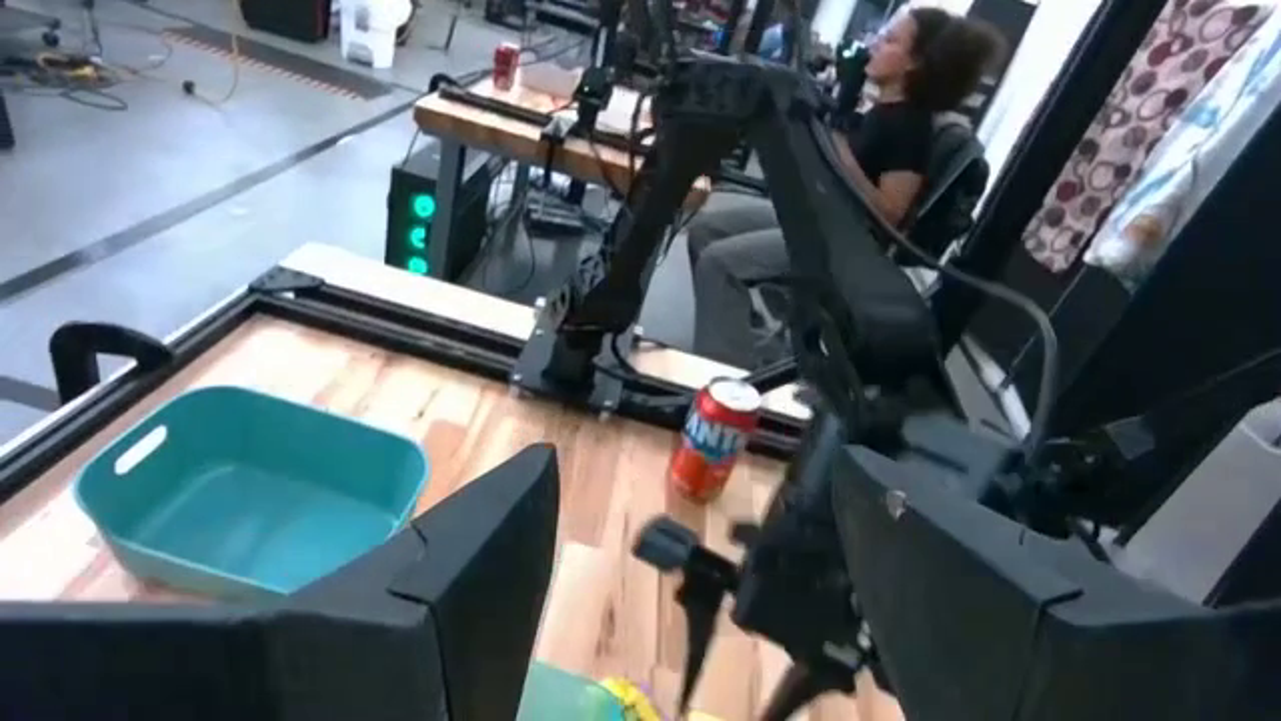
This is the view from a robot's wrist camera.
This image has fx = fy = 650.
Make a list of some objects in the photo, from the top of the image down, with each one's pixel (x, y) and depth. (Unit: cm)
- patterned fabric: [1191, 41], 263.5 cm
- red soda can: [505, 69], 200.7 cm
- patterned fabric: [1231, 109], 218.6 cm
- wooden workbench: [515, 139], 166.0 cm
- black office chair: [957, 171], 194.8 cm
- black computer tower: [417, 241], 224.3 cm
- red soda can: [723, 415], 62.0 cm
- teal plastic bin: [221, 491], 52.6 cm
- wooden workbench: [607, 611], 53.8 cm

